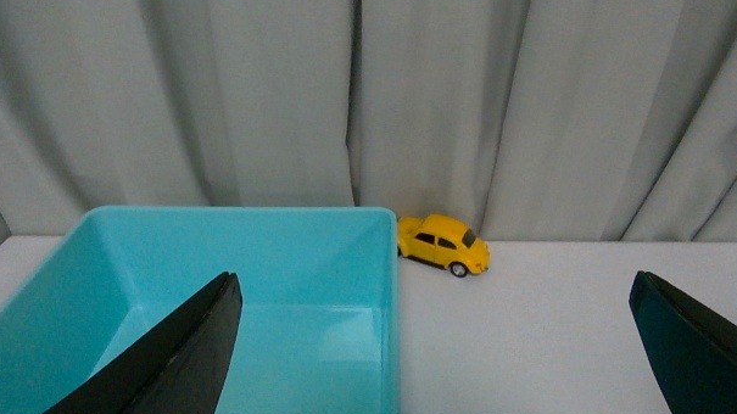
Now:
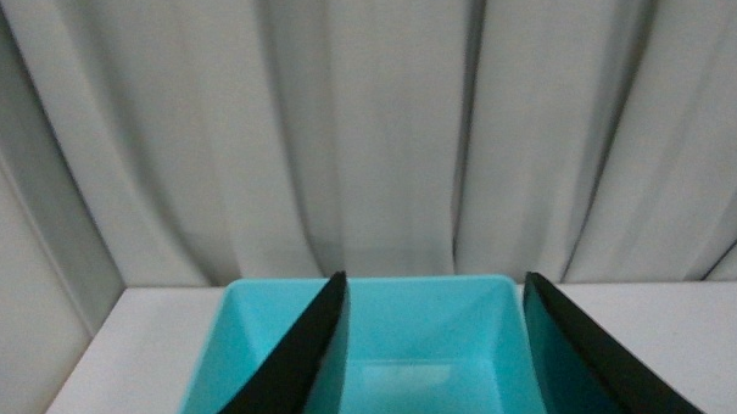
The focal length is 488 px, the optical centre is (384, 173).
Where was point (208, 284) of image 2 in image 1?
hidden
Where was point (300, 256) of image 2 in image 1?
[190, 192]
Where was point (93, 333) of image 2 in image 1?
out of view
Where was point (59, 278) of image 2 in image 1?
out of view
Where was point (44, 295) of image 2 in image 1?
out of view
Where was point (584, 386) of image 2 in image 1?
on the gripper
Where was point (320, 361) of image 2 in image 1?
on the gripper
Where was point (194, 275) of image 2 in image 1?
hidden
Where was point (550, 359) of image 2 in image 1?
on the gripper
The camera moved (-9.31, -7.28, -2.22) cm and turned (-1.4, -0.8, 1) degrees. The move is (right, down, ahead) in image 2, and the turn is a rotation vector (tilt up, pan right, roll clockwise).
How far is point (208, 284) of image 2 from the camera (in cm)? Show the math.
Same point in image 1: hidden, so can't triangulate
Estimated depth ≈ 54.0 cm
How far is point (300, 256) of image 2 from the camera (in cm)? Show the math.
Same point in image 1: (190, 192)
Lens distortion: small
Without the rotation = (190, 192) rotated by (1.4, 0.8, -1) degrees = (198, 183)
Shift in x = 198 - 300 = -102 px
Pixels from centre = 198 - 384 = -186 px
Depth = (focal length · move right - pixels from centre · move ahead) / shift = (488 · (-9.31) - (-186) · (-2.22)) / (-102) = (-4543.28 - 412.92) / (-102) = -4956.2 / (-102) = 48.6 cm
